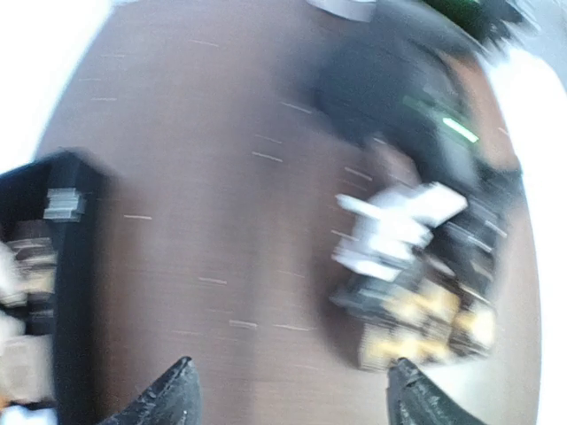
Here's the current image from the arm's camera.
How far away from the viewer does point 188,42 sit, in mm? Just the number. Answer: 360
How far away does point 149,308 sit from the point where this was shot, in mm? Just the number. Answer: 251
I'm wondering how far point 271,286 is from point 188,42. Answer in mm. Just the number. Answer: 357
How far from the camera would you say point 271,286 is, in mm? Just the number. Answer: 246
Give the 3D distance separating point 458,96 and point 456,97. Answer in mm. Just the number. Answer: 4
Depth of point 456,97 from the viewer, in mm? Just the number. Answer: 158
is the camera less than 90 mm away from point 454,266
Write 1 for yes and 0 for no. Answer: 0
